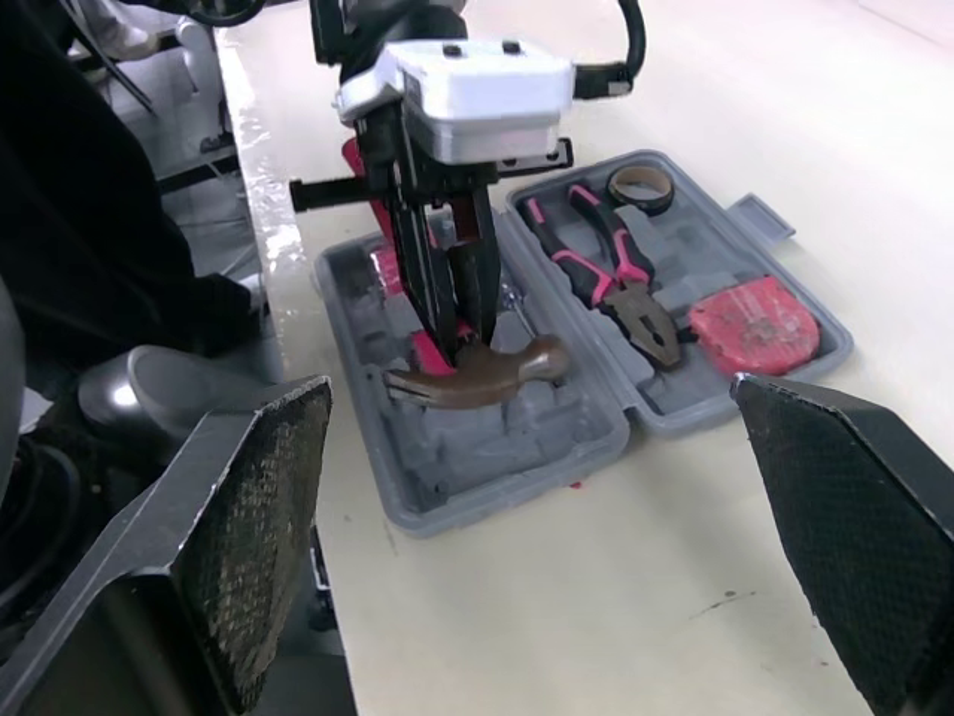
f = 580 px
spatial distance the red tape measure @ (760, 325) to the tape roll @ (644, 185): 14 cm
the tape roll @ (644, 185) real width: 4 cm
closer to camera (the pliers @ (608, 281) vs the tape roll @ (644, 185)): the pliers
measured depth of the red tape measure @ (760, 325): 29 cm
